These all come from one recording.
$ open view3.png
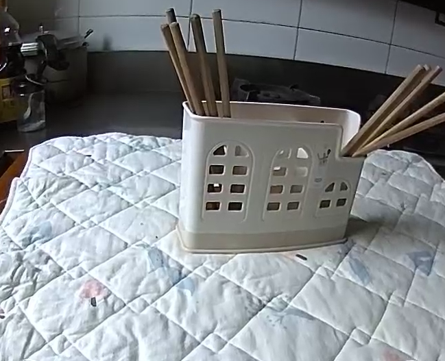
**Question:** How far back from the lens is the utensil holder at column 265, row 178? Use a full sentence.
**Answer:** The depth at the utensil holder at column 265, row 178 is 406 mm.

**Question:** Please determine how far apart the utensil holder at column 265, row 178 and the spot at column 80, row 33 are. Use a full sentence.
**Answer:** The distance from the utensil holder at column 265, row 178 to the spot at column 80, row 33 is 981 mm.

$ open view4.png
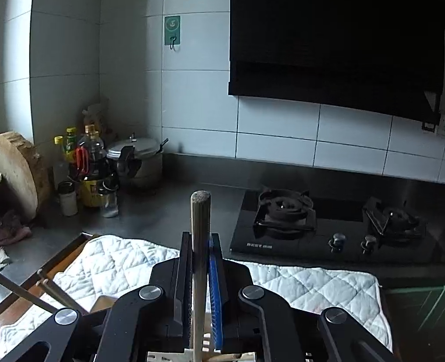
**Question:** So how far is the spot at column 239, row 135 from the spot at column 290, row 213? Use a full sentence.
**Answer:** The actual distance between the spot at column 239, row 135 and the spot at column 290, row 213 is close to 410 mm.

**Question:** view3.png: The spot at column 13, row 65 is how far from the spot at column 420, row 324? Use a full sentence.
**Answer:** A string stretched from the spot at column 420, row 324 to the spot at column 13, row 65 would measure 882 mm.

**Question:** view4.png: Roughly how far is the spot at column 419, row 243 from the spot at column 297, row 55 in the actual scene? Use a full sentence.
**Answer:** The straight-line distance between the spot at column 419, row 243 and the spot at column 297, row 55 is 783 mm.

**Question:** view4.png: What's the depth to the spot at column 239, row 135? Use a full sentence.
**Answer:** Relative to the camera, the spot at column 239, row 135 sits at a depth of 1090 mm.

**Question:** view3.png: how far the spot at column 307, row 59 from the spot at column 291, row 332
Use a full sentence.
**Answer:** The spot at column 307, row 59 and the spot at column 291, row 332 are 1107 mm apart.

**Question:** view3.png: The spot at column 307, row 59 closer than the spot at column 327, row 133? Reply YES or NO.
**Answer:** NO

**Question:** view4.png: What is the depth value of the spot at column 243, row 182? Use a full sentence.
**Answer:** From where the picture was taken, the spot at column 243, row 182 is about 1124 mm away.

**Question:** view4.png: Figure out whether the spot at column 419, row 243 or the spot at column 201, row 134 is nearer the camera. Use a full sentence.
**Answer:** Of the spot at column 201, row 134 and the spot at column 419, row 243, the shallower in depth is the spot at column 419, row 243.

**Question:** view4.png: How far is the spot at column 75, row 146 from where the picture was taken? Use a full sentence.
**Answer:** Along the camera's viewing axis, the spot at column 75, row 146 is 877 mm out.

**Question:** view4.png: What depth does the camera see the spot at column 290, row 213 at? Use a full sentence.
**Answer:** The spot at column 290, row 213 sits 839 mm from the camera.

